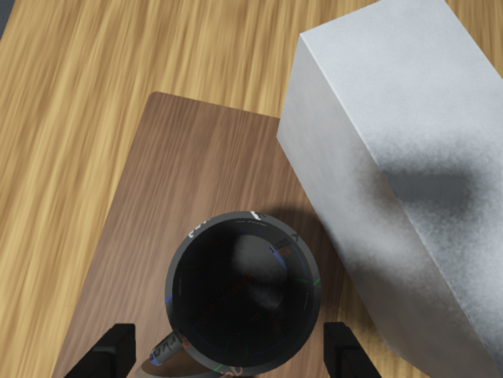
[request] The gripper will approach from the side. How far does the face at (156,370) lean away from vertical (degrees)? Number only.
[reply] 0
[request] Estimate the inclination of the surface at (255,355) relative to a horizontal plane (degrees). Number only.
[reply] 89
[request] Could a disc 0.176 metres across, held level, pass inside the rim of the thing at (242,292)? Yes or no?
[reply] No
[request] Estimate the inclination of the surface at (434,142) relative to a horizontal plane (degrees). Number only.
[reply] 0
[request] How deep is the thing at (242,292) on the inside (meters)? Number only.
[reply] 0.082
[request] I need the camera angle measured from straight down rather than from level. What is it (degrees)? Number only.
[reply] 13
